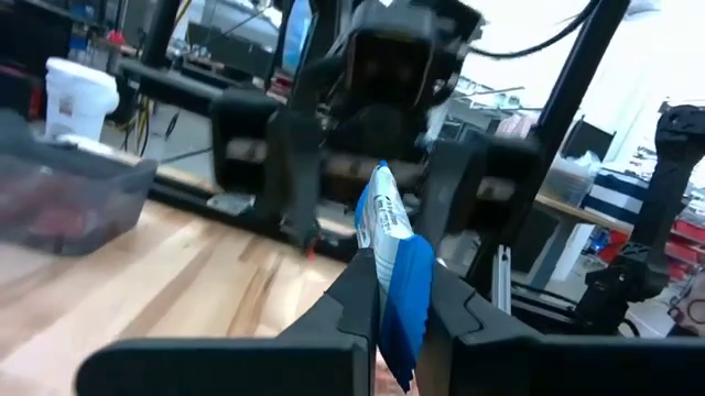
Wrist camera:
Please give distance of the spot at (581, 150) from the spot at (150, 81).
[1] 113 centimetres
[2] 356 centimetres
[3] 201 centimetres
[4] 64 centimetres
[2] 356 centimetres
what depth is the spot at (310, 220) at
[1] 15 centimetres
[2] 4 centimetres
[3] 7 centimetres
[1] 15 centimetres
How far is the spot at (310, 220) located from the spot at (154, 204)?
[1] 46 centimetres
[2] 78 centimetres
[1] 46 centimetres
